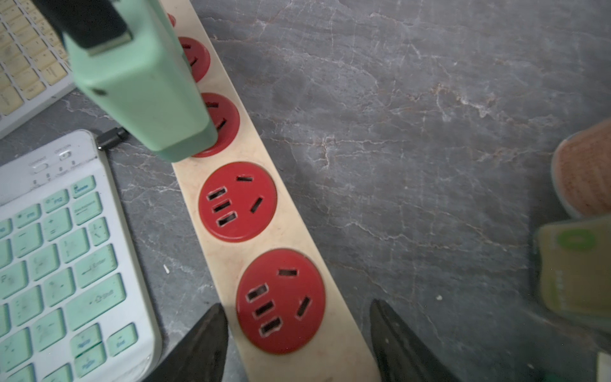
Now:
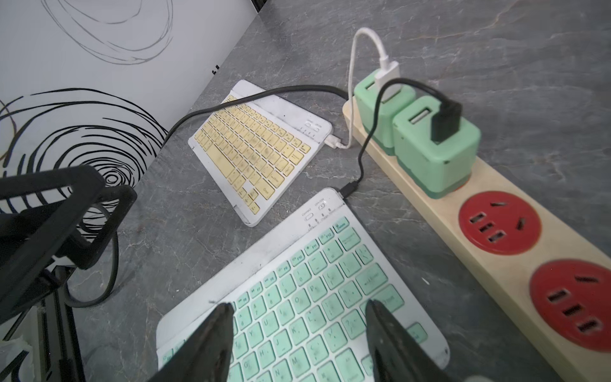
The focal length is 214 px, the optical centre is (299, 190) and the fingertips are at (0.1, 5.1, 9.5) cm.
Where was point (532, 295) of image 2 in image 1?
[238, 291]
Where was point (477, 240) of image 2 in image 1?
[207, 222]
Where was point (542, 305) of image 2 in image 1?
[241, 303]
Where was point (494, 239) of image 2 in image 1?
[224, 222]
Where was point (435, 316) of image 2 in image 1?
[161, 312]
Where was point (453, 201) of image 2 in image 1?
[204, 169]
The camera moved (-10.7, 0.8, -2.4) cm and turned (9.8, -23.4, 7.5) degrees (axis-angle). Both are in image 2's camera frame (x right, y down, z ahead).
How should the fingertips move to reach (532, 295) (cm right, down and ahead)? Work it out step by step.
Same point in image 1: (238, 291)
Lens distortion: small
With the camera's turn undone = (238, 291) rotated by (-9.8, 23.4, -7.5) degrees = (343, 340)
Shift in x = 343 − 532 = -189 px
Pixels from centre = 343 − 299 = 44 px
Depth = (focal length × move right − pixels from centre × move ahead) ÷ shift = (214 × (-10.7) − 44 × (-2.4)) ÷ (-189) = (-2289.8 − (-105.6)) ÷ (-189) = -2184.2 ÷ (-189) = 11.6 cm
Right of the camera ≈ 12.7 cm
Down from the camera ≈ 5.3 cm
Offset = (right, down, depth) − fingertips = (12.7, 5.3, 11.6) − (0.1, 5.1, 9.5) = (12.6, 0.2, 2.1) cm
Between the fingers? no
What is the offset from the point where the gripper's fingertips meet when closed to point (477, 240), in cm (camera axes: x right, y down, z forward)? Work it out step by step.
Same point in image 1: (207, 222)
Lens distortion: small
With the camera's turn undone = (207, 222) rotated by (-9.8, 23.4, -7.5) degrees = (305, 263)
Shift in x = 305 − 477 = -172 px
Pixels from centre = 305 − 299 = 6 px
Depth = (focal length × move right − pixels from centre × move ahead) ÷ shift = (214 × (-10.7) − 6 × (-2.4)) ÷ (-172) = (-2289.8 − (-14.4)) ÷ (-172) = -2275.4 ÷ (-172) = 13.2 cm
Right of the camera ≈ 11.0 cm
Down from the camera ≈ 2.9 cm
Offset = (right, down, depth) − fingertips = (11.0, 2.9, 13.2) − (0.1, 5.1, 9.5) = (10.9, -2.2, 3.7) cm
Between the fingers? no
